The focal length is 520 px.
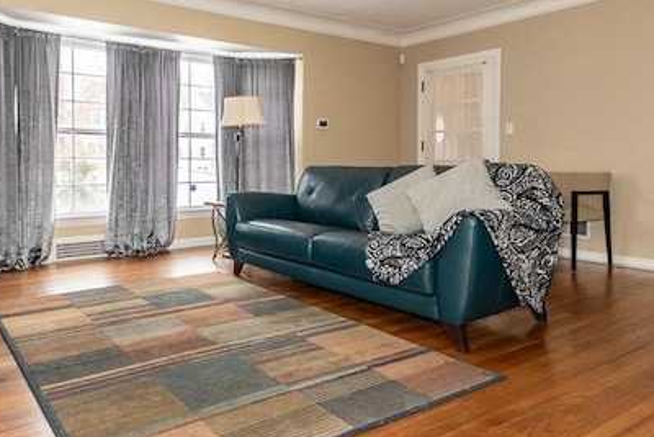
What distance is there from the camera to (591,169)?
518 cm

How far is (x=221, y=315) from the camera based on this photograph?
3.08 metres

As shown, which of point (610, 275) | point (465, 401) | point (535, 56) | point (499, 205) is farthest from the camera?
point (535, 56)

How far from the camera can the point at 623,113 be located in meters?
4.93

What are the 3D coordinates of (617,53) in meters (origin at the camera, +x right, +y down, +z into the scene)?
(2.56, -1.49, 4.92)

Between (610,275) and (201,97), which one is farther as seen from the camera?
(201,97)

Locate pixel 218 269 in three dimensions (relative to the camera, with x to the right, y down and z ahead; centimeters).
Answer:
(-95, 43, 442)

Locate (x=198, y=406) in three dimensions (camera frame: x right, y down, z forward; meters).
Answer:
(-0.48, 0.70, 1.93)

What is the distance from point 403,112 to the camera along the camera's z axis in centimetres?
679

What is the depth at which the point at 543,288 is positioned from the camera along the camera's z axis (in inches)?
118

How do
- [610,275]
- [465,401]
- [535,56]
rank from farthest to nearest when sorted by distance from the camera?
1. [535,56]
2. [610,275]
3. [465,401]

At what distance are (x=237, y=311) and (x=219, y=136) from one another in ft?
9.46

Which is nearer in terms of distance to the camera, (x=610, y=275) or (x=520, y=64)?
(x=610, y=275)

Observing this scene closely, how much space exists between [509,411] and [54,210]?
4.03m

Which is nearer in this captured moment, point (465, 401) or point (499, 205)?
point (465, 401)

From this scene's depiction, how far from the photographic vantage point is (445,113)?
20.8 ft

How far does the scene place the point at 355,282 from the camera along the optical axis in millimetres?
3118

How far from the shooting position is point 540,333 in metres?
3.01

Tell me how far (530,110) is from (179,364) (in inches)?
181

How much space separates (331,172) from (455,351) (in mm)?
1968

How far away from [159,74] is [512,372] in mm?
4140

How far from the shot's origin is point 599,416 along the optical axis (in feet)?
6.71

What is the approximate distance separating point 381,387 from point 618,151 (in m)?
3.88
